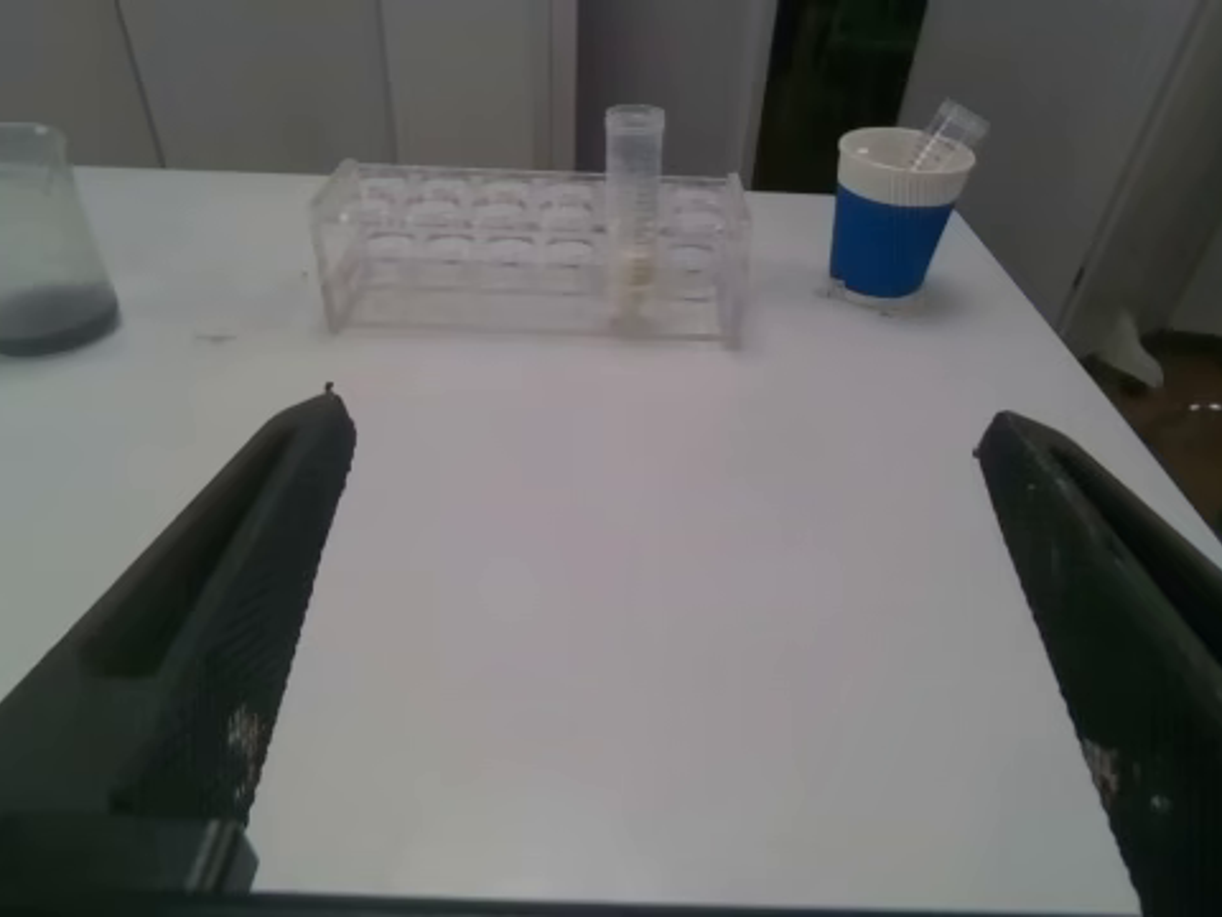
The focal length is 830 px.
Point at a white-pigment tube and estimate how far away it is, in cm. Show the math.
Location: (635, 217)
Edges: (634, 105), (637, 334)
Apparent size = sqrt((637 - 634)^2 + (334 - 105)^2) = 229 px
Real size ≈ 12.3 cm
Depth = focal length * real size / apparent size = 830 * 12.3 / 229 = 44.6 cm
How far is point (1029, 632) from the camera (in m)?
0.32
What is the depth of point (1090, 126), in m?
1.40
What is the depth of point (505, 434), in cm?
40.9
